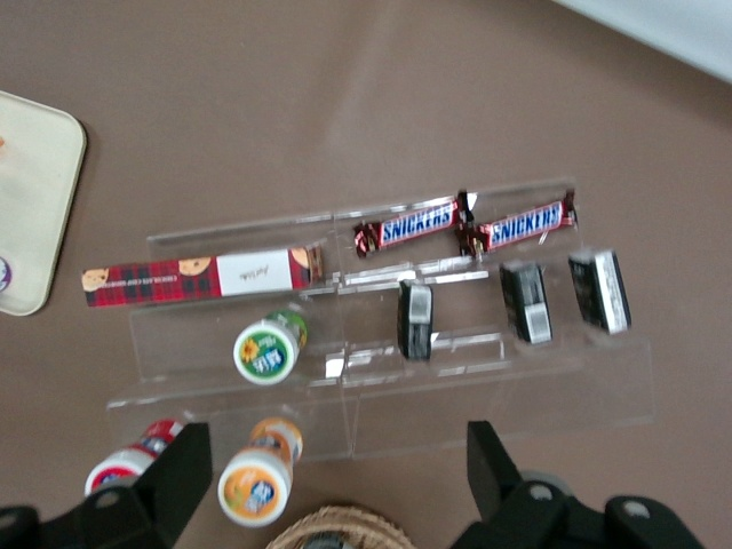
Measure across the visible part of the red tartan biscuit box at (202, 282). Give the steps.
True size ≈ 4.1 cm
Edges: (200, 258), (204, 297)
Size in the image = √((204 - 200)² + (297 - 258)²) = 39 px
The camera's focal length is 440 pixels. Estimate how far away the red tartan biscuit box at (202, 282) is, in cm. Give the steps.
Distance from the camera = focal length × true size / size in the image = 440 × 4.1 / 39 = 46.3 cm
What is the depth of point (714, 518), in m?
0.57
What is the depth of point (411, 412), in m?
0.57
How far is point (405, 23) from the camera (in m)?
0.53
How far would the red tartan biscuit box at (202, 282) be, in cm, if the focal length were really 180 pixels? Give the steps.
Distance from the camera = focal length × true size / size in the image = 180 × 4.1 / 39 = 18.9 cm
